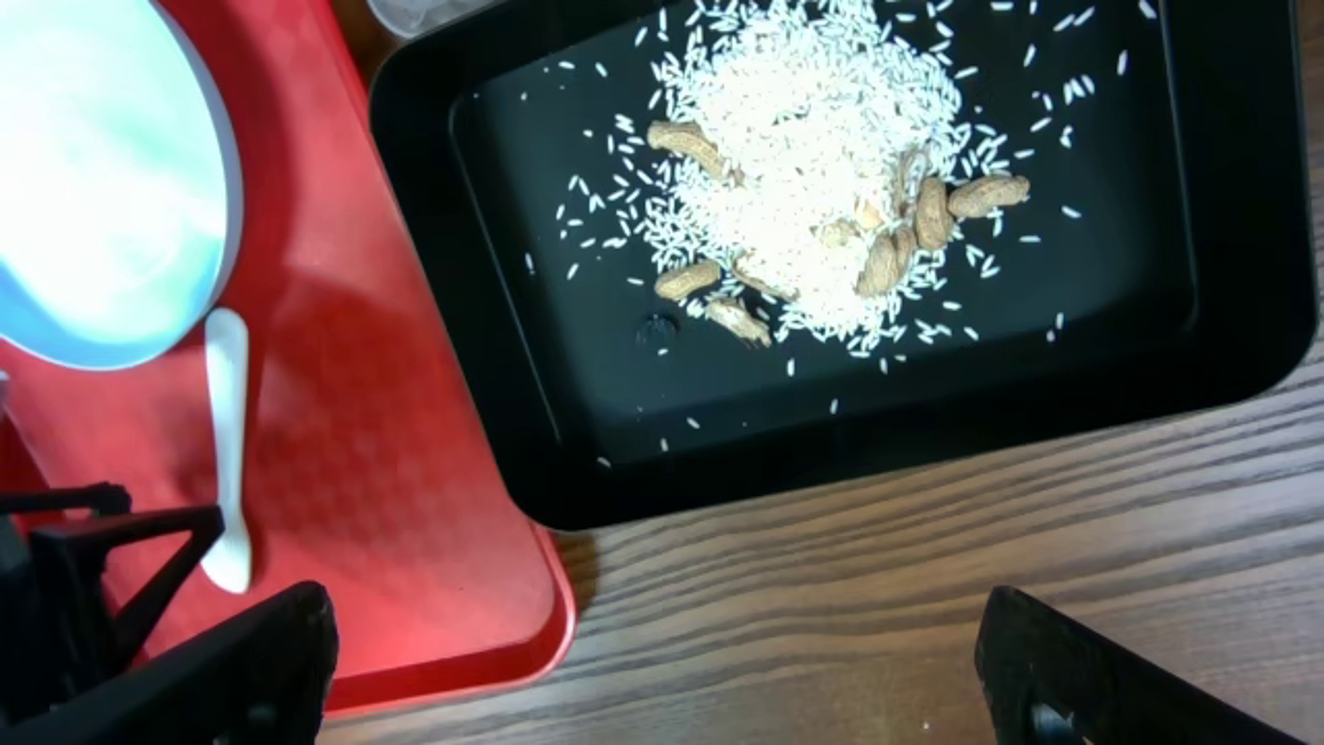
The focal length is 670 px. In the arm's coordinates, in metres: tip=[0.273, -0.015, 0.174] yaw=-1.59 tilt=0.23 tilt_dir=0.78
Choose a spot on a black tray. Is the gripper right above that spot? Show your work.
Black tray: at (1174, 276)
Going straight down, the gripper lands at: (735, 340)
Gap right in the picture ≈ 0.151 m
Gap up in the picture ≈ 0.030 m
Picture right, in the arm's axes = (cos(yaw), sin(yaw)) = (cos(-1.59), sin(-1.59)) = (-0.019, -1.000)
Picture up, in the arm's axes = (-sin(yaw), cos(yaw)) = (1.000, -0.019)
Move = gap right × picture right + gap up × picture up = 0.151 × (-0.019, -1.000) + 0.030 × (1.000, -0.019) = (0.027, -0.152) m
New position = tip + move = (0.273, -0.015) + (0.027, -0.152) = (0.300, -0.167) m
Length of the move = √(0.027² + (-0.152)²) = 0.154 m
Lined up (within 0.02 m)? 0.154 ≥ 0.02, so no
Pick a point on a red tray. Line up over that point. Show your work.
Red tray: at (383, 516)
Going straight down, the gripper lands at: (735, 340)
Gap right in the picture ≈ -0.166 m
Gap up in the picture ≈ -0.096 m
Picture right, in the arm's axes = (cos(yaw), sin(yaw)) = (cos(-1.59), sin(-1.59)) = (-0.019, -1.000)
Picture up, in the arm's axes = (-sin(yaw), cos(yaw)) = (1.000, -0.019)
Move = gap right × picture right + gap up × picture up = -0.166 × (-0.019, -1.000) + (-0.096) × (1.000, -0.019) = (-0.093, 0.168) m
New position = tip + move = (0.273, -0.015) + (-0.093, 0.168) = (0.180, 0.153) m
Length of the move = √((-0.093)² + 0.168²) = 0.192 m
Already lined up (within 0.02 m)? 0.192 ≥ 0.02, so no
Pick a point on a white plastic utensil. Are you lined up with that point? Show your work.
White plastic utensil: at (228, 561)
Going straight down, the gripper lands at: (735, 340)
Gap right in the picture ≈ -0.258 m
Gap up in the picture ≈ -0.130 m
Picture right, in the arm's axes = (cos(yaw), sin(yaw)) = (cos(-1.59), sin(-1.59)) = (-0.019, -1.000)
Picture up, in the arm's axes = (-sin(yaw), cos(yaw)) = (1.000, -0.019)
Move = gap right × picture right + gap up × picture up = -0.258 × (-0.019, -1.000) + (-0.130) × (1.000, -0.019) = (-0.125, 0.260) m
New position = tip + move = (0.273, -0.015) + (-0.125, 0.260) = (0.148, 0.245) m
Length of the move = √((-0.125)² + 0.260²) = 0.288 m
Lined up (within 0.02 m)? 0.288 ≥ 0.02, so no
